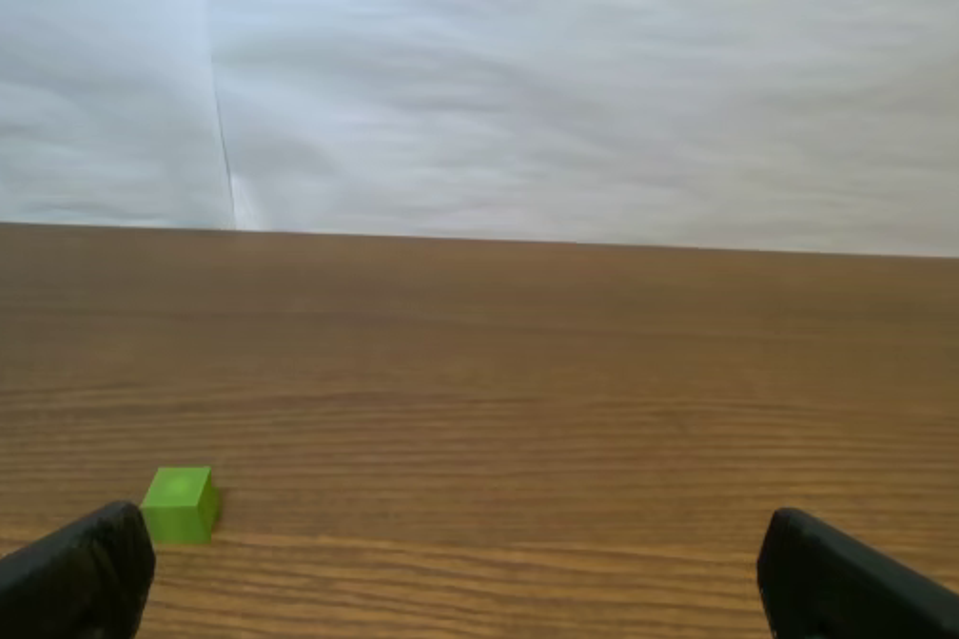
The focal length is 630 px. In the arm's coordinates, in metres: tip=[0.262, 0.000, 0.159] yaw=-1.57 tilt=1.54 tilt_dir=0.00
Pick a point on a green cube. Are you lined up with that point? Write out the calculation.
Green cube: pixel (181, 495)
Going straight down, the gripper lands: below the picture
Error right in the picture ≈ -0.131 m
Error up in the picture ≈ 0.153 m
Picture right, in the arm's axes = (cos(yaw), sin(yaw)) = (cos(-1.57), sin(-1.57)) = (0.001, -1.000)
Picture up, in the arm's axes = (-sin(yaw), cos(yaw)) = (1.000, 0.001)
Move = error right × picture right + error up × picture up = -0.131 × (0.001, -1.000) + 0.153 × (1.000, 0.001) = (0.153, 0.131) m
Goal = tip + move = (0.262, 0.000) + (0.153, 0.131) = (0.415, 0.131) m
Distance to move = √(0.153² + 0.131²) = 0.201 m
Lined up (within 0.02 m)? 0.201 ≥ 0.02, so no
